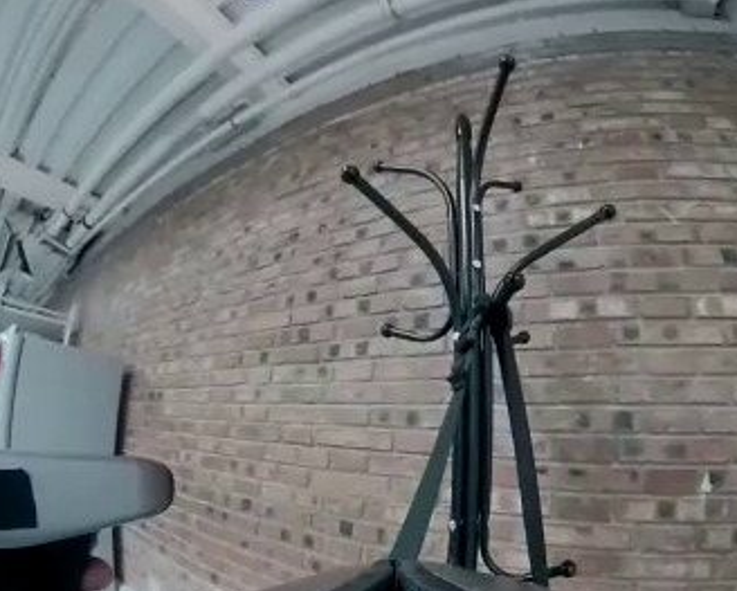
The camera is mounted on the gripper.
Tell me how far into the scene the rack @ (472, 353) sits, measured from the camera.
Around 0.353 meters.
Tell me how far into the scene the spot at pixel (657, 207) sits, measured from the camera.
Around 0.655 meters.
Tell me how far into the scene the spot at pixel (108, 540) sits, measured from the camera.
Around 1.129 meters.
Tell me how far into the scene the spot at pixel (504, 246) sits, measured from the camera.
Around 0.800 meters.
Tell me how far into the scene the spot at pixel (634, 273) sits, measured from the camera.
Around 0.626 meters.
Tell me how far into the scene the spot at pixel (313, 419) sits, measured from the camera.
Around 0.874 meters.
